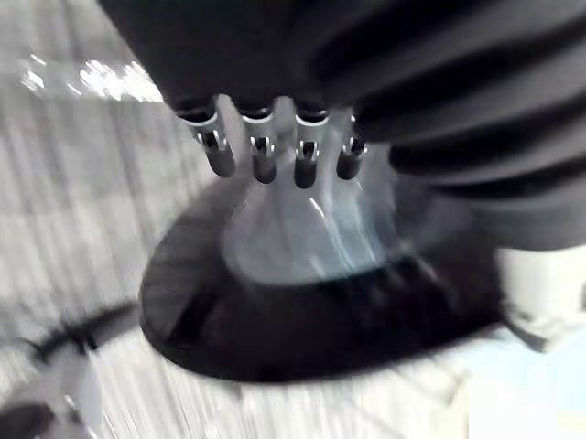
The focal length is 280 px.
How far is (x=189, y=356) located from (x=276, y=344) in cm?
7.8

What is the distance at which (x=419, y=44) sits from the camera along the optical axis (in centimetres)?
4.5

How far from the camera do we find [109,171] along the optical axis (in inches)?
19.76

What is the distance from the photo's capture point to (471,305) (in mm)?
201

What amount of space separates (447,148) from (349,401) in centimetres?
115.7

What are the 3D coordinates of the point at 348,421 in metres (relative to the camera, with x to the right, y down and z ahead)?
(0.182, 0.719, 1.030)

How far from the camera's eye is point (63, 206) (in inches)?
18.49

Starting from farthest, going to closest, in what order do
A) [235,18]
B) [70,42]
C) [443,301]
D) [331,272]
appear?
[70,42], [331,272], [443,301], [235,18]

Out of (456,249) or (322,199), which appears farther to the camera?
(322,199)

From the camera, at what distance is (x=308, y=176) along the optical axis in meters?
0.14

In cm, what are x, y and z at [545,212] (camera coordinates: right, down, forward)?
(8.8, -0.6, 9.9)

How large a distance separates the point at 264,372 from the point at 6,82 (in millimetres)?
564

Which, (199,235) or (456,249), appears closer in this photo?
(456,249)

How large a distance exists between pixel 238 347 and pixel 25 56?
21.59 inches

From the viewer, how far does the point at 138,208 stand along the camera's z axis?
537 mm

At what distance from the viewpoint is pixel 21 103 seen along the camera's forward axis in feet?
1.39

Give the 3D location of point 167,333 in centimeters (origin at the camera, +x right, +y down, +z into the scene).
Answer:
(-12.7, 10.2, 26.7)

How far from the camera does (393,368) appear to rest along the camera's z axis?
19.2cm

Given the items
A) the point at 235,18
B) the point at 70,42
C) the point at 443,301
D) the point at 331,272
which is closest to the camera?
the point at 235,18

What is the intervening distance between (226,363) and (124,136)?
47.2 cm

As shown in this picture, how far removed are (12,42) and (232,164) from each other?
527 millimetres

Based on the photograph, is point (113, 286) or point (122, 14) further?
point (113, 286)

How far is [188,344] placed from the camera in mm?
257
